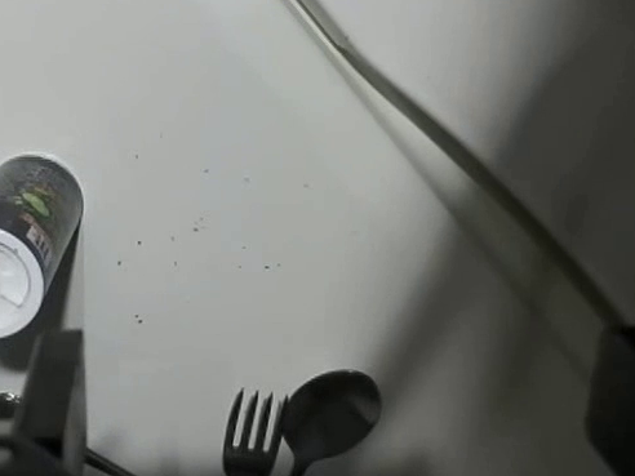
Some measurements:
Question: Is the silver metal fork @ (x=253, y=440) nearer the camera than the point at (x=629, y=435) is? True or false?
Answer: False.

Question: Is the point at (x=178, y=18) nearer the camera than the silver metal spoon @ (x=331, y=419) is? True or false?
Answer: True.

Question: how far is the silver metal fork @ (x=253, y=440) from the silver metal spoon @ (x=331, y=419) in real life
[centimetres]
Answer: 3.7 cm.

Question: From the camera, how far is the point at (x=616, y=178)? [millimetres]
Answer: 439 mm.

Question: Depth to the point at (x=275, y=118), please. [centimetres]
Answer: 38.7 cm.

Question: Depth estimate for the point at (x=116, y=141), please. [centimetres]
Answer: 38.5 cm.

